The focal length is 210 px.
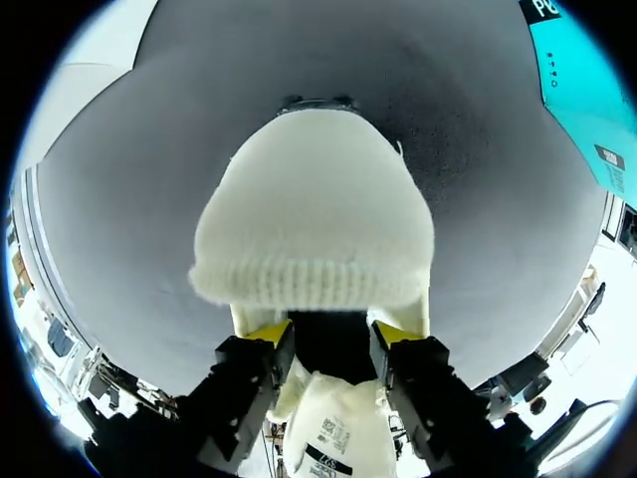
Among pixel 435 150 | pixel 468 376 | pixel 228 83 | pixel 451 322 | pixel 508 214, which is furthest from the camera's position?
pixel 468 376

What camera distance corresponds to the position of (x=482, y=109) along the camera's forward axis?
0.356ft

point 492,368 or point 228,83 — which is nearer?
point 228,83

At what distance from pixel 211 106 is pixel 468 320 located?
0.35 metres

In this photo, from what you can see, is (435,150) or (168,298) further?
(168,298)

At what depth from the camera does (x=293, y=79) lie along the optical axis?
9.8 cm

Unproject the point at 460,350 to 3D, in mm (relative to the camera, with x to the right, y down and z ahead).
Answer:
(211, 174, 270)

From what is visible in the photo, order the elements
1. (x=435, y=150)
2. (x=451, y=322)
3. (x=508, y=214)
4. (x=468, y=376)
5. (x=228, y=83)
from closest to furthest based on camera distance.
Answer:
(x=228, y=83) < (x=435, y=150) < (x=508, y=214) < (x=451, y=322) < (x=468, y=376)

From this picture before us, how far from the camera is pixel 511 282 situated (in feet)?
0.68

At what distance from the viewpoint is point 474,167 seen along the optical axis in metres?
0.13

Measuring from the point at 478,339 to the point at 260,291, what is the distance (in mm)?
359

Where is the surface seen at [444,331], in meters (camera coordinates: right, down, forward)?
(0.146, 0.113, 0.231)

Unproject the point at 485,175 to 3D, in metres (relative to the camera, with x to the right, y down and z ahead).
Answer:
(0.129, -0.059, 0.137)

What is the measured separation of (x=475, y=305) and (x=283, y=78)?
0.993 feet

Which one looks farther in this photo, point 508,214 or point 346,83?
point 508,214

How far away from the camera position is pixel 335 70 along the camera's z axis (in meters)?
0.10

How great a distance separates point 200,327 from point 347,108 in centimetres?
25.8

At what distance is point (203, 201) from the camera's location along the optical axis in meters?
0.13

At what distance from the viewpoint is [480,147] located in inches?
4.93

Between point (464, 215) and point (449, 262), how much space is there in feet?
0.15

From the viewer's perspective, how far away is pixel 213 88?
93 mm

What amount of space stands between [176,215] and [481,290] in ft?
1.06

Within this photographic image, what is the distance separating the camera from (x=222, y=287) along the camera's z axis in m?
0.08
